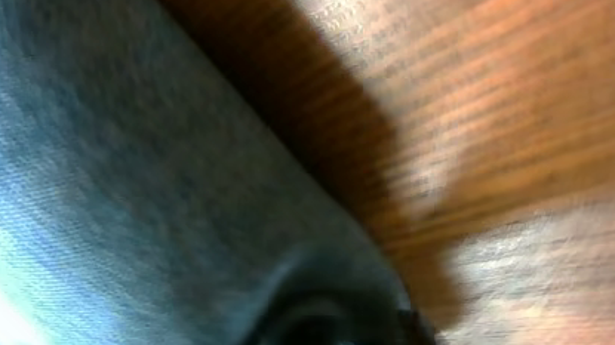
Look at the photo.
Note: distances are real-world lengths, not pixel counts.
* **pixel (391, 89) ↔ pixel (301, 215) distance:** 0.03m
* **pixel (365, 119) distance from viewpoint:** 0.09m
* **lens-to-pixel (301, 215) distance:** 0.10m
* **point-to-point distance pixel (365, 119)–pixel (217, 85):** 0.03m
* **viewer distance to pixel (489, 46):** 0.07m
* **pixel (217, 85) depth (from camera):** 0.09m
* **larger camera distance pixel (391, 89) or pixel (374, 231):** Pixel (374, 231)
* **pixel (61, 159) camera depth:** 0.09m
